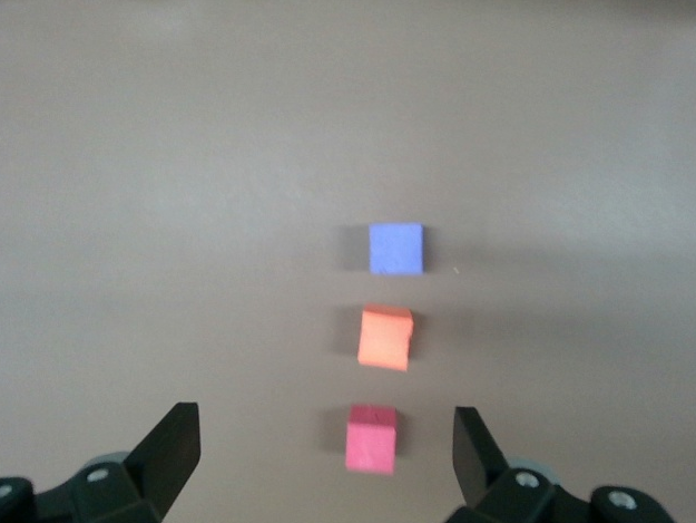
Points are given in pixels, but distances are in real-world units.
Prompt: The spot at (x=13, y=356) is how far from the spot at (x=284, y=331)?
Response: approx. 398 millimeters

Prompt: Depth estimate for the spot at (x=652, y=58), please.
Response: approx. 524 millimeters

Prompt: The spot at (x=13, y=356) is how far from the camera?
Response: approx. 621 millimeters

Prompt: How far back from the lens is the spot at (x=284, y=331)?
Response: approx. 589 millimeters

Prompt: I want to know how far the spot at (x=596, y=177) is from the camera.
Response: approx. 540 millimeters

Prompt: Give me the depth of the spot at (x=655, y=376).
Response: approx. 556 millimeters

Prompt: Where along the depth axis is the spot at (x=348, y=189), counting from the camera?
Response: approx. 565 millimeters

Prompt: Taking depth into account, what's the distance between the spot at (x=115, y=345) and the spot at (x=348, y=189)?
Response: approx. 394 millimeters

